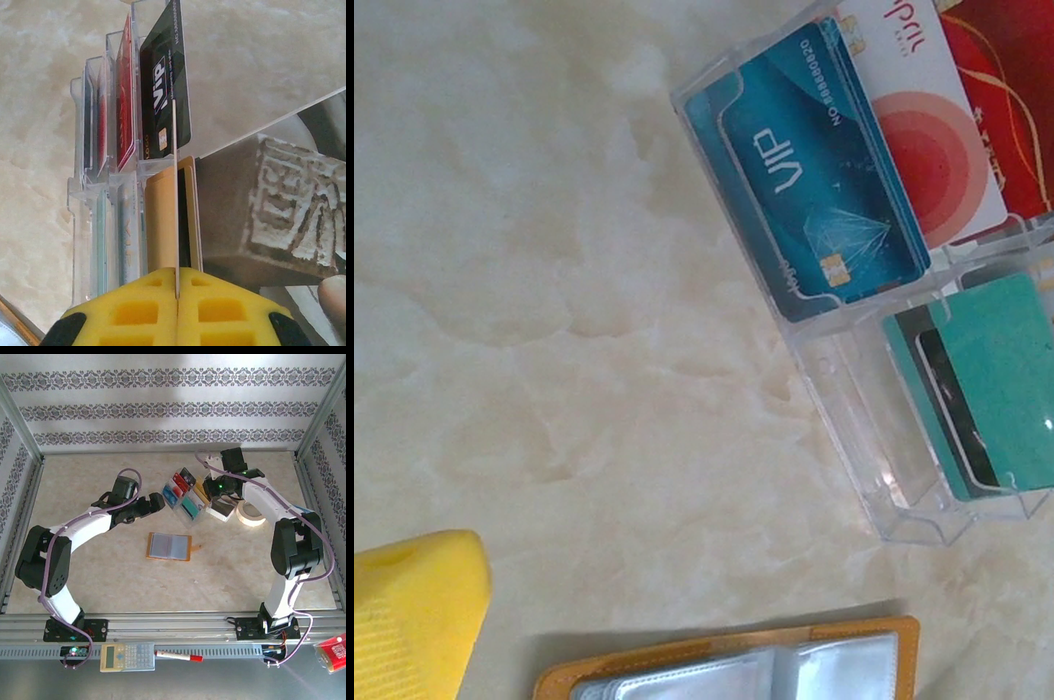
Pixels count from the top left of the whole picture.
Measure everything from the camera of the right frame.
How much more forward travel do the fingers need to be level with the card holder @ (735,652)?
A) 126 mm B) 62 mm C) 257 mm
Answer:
B
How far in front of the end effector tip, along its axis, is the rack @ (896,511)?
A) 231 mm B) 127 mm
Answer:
B
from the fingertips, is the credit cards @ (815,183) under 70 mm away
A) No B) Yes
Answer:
A
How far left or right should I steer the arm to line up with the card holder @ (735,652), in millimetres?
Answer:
13 mm left
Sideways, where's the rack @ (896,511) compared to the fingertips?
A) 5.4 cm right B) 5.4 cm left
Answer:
A
